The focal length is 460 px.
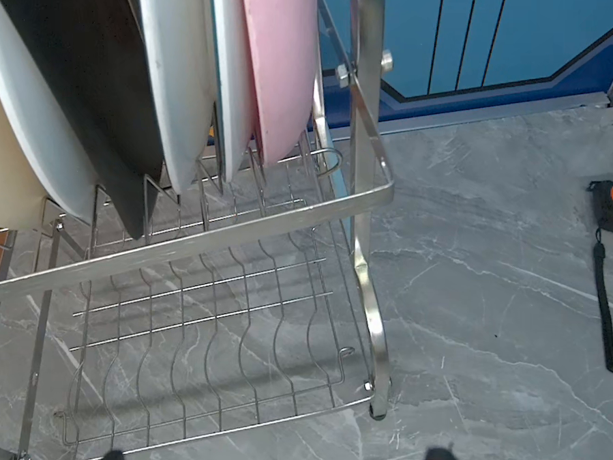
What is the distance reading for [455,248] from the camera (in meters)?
0.532

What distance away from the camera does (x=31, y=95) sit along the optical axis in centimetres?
14.4

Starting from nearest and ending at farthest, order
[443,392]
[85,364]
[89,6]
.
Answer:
[89,6] < [443,392] < [85,364]

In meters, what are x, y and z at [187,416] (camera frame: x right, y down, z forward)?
(-0.122, 0.174, 0.461)

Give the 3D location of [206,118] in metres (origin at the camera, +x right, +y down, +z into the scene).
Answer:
(-0.040, -0.041, 0.175)

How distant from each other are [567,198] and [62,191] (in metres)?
0.550

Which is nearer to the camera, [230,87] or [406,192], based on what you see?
[230,87]

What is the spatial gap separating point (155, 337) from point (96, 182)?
348mm

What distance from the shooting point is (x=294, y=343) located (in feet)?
1.613

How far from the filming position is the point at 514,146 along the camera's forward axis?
601mm

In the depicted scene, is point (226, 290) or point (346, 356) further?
point (226, 290)

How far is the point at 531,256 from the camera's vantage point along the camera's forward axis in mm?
520

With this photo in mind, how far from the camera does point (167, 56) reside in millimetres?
141

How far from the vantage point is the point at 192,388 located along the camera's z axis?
475 mm

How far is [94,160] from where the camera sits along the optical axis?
0.577ft

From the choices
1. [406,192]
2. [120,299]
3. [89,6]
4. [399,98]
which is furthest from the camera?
[399,98]

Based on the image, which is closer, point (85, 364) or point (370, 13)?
point (370, 13)

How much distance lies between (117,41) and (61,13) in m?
0.027

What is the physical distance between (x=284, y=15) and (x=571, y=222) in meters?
0.500

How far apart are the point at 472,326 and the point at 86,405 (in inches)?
16.02

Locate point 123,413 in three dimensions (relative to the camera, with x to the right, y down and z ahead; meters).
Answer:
(-0.189, 0.175, 0.467)

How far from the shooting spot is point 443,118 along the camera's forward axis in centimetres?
63.5

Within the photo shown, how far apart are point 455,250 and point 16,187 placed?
45.3cm
